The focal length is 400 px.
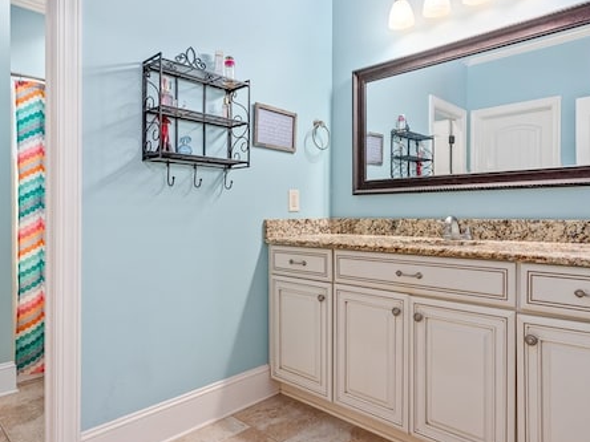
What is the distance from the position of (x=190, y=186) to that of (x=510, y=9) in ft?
5.57

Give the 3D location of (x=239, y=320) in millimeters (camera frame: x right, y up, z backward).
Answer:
(-273, -507, -2089)

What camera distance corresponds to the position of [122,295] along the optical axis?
5.57 feet

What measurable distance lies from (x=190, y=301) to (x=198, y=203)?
456 mm

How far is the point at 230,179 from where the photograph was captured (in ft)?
6.69

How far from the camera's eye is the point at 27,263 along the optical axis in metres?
2.68

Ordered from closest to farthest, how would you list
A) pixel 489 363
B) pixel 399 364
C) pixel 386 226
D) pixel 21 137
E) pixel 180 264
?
1. pixel 489 363
2. pixel 399 364
3. pixel 180 264
4. pixel 386 226
5. pixel 21 137

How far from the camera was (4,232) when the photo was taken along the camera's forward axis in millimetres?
2398

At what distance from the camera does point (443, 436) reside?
4.77 ft

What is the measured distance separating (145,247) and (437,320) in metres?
1.23

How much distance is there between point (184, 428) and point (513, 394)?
1.39m

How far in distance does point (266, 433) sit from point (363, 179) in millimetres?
1417

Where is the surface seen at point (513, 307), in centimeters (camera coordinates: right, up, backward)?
(73, -29, -127)

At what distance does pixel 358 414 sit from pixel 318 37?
6.98 ft

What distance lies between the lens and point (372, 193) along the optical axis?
231 centimetres

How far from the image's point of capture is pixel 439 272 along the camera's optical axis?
146 cm

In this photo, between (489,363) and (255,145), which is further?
(255,145)

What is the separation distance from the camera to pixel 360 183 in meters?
2.37

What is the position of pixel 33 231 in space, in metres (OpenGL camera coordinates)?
(-1.63, -0.06, -2.68)

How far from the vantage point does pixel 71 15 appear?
60.2 inches

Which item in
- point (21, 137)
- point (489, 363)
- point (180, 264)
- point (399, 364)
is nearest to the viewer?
point (489, 363)

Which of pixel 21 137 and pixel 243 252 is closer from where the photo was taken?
pixel 243 252
